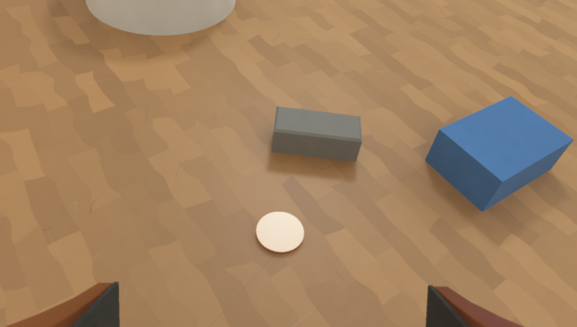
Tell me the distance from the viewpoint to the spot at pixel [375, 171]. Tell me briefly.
Roughly 23.9cm from the viewpoint.
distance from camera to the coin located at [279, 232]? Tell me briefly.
20.4cm, roughly.
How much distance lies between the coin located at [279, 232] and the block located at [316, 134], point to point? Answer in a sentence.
The distance is about 5.5cm.
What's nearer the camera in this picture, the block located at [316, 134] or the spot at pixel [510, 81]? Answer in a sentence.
The block located at [316, 134] is the nearer one.
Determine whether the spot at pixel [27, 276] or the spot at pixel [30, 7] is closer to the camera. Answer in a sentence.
The spot at pixel [27, 276] is closer.
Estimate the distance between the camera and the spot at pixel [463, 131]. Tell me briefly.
23.2cm.
